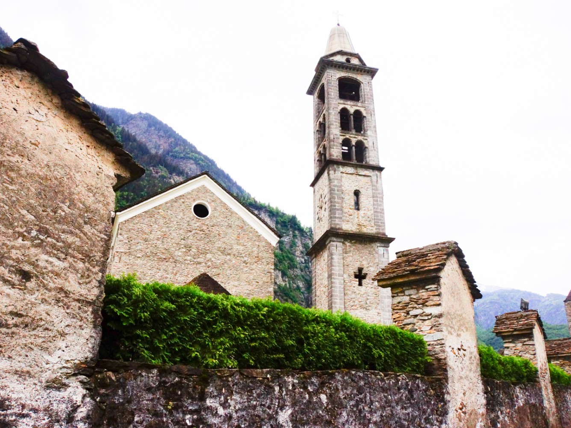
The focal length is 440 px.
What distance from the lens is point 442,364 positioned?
715 centimetres

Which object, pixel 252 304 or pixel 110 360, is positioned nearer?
pixel 110 360

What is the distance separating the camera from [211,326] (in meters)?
4.71

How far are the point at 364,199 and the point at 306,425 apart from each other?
1690 centimetres

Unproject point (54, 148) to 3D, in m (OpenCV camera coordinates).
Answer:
(-2.15, -0.61, 4.03)

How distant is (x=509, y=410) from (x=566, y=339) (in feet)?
41.3

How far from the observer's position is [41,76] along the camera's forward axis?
4.06m

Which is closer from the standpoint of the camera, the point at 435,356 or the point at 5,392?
the point at 5,392

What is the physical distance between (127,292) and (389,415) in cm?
400

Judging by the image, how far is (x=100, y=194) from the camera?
4.33 m

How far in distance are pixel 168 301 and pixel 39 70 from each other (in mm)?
2516

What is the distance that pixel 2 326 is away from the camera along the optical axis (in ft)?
10.6

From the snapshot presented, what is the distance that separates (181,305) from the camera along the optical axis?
4.56m

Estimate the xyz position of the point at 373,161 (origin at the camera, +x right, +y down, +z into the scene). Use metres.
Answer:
(4.45, -2.66, 22.39)

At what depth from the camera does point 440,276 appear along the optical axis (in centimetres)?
743

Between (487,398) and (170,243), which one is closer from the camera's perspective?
(487,398)

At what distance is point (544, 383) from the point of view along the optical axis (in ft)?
37.8

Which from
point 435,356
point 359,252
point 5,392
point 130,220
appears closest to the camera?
point 5,392

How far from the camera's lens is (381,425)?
5.88 metres

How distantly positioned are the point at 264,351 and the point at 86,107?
3265 mm

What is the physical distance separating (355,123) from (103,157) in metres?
21.1

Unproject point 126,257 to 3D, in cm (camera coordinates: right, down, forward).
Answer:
(-453, 125, 1237)

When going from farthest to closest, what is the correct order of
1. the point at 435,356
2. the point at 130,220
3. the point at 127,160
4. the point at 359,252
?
1. the point at 359,252
2. the point at 130,220
3. the point at 435,356
4. the point at 127,160
